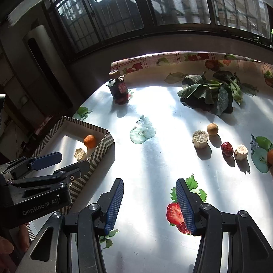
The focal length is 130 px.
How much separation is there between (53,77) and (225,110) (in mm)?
1928

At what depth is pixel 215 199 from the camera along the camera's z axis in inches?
6.04

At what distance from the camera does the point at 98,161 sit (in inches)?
10.54

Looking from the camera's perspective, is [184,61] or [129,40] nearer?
[184,61]

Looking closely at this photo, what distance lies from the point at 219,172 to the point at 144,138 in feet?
0.542

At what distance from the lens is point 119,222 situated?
17.8cm

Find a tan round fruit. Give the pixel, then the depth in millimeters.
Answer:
(212,128), 214 millimeters

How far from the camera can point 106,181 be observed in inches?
9.32

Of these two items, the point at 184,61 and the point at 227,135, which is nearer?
the point at 227,135

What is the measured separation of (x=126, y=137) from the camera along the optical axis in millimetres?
294

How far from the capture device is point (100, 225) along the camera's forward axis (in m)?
0.058

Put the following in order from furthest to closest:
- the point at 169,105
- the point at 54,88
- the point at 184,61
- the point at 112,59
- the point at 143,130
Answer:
the point at 54,88 → the point at 112,59 → the point at 184,61 → the point at 169,105 → the point at 143,130

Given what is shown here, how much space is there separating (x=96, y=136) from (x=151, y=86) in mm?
247

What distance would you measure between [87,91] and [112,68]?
5.247 ft

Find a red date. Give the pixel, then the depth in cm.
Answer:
(227, 149), 18.3 cm

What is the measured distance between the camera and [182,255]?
116mm

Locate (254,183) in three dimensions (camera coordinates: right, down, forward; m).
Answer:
(0.200, 0.075, 0.139)

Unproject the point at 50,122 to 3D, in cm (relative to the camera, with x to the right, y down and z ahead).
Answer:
(-99.1, -18.3, 124.5)

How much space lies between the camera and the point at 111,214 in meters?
0.071
